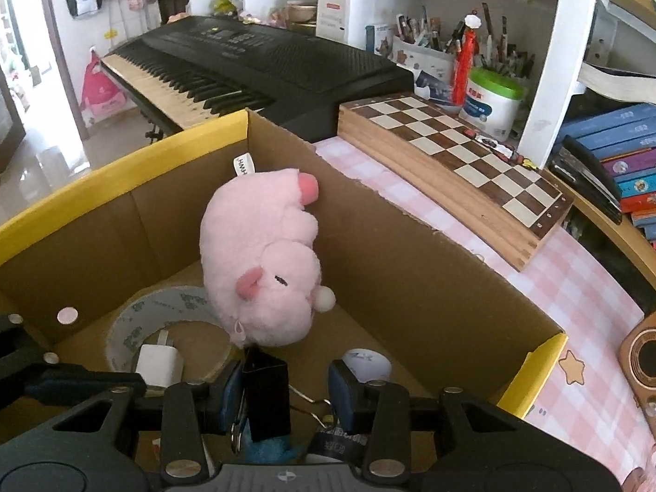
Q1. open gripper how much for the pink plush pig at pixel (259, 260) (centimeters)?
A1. About 6.0 centimeters.

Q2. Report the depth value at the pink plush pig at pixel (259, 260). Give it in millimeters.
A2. The camera is 169 millimeters from the pink plush pig at pixel (259, 260).

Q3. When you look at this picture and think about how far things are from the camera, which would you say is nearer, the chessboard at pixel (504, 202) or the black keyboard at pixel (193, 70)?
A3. The closer one is the chessboard.

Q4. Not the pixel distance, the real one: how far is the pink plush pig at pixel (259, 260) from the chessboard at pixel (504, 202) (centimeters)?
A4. They're about 25.7 centimeters apart.

